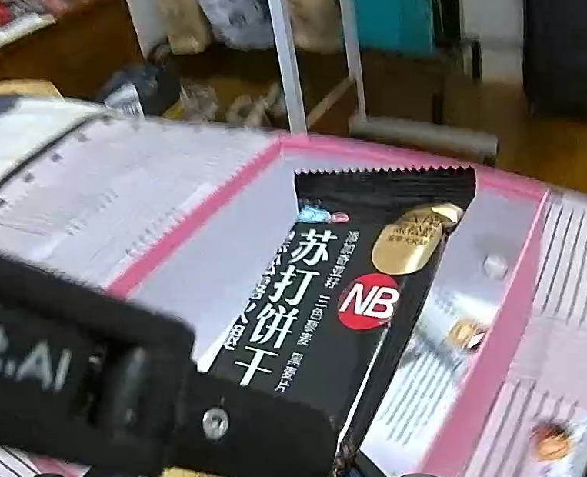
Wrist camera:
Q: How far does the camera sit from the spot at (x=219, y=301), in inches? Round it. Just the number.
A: 16
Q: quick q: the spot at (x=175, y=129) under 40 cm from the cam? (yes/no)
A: no
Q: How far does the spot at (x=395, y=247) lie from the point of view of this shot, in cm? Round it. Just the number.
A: 14
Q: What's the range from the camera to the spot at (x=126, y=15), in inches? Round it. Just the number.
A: 51
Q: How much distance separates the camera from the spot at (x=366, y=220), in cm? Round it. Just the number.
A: 15
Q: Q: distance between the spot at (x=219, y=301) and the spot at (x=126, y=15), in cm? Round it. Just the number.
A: 113
